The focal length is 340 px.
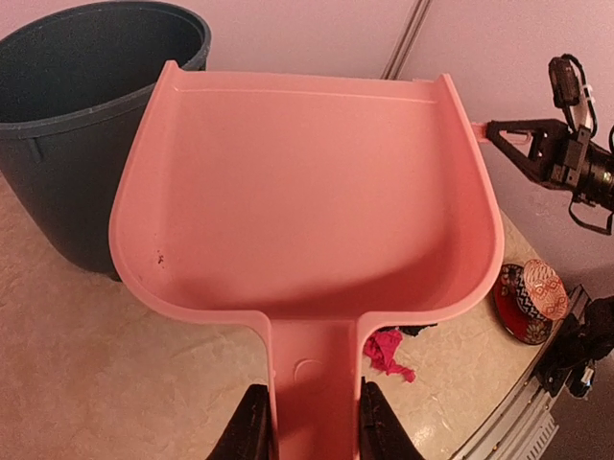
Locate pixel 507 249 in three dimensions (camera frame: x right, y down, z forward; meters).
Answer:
(0.397, 0.038, 0.598)

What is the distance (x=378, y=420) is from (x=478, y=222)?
0.083m

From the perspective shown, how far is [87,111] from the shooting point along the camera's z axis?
0.573 ft

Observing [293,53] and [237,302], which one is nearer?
[237,302]

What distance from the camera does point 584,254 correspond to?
56.8 centimetres

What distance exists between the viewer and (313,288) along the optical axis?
12.7cm

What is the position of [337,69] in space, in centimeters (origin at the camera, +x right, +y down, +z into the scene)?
(7.0, -38.8, 75.3)

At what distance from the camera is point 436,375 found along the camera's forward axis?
1.365 ft

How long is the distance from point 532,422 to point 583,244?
15.85 inches

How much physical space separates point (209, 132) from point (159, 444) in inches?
13.15

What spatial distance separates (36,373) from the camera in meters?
0.289

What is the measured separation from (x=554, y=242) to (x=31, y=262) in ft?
3.225

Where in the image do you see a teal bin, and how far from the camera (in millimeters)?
(77, 115), 171 millimeters

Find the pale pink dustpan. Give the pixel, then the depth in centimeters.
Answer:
[307,182], 14.0 centimeters

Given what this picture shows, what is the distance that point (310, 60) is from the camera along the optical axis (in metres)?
0.688

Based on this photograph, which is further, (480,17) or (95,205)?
(480,17)

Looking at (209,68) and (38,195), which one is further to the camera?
(209,68)

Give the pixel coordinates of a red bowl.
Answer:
[537,287]

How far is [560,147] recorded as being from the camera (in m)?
0.257

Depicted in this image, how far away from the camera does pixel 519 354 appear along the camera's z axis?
0.462m
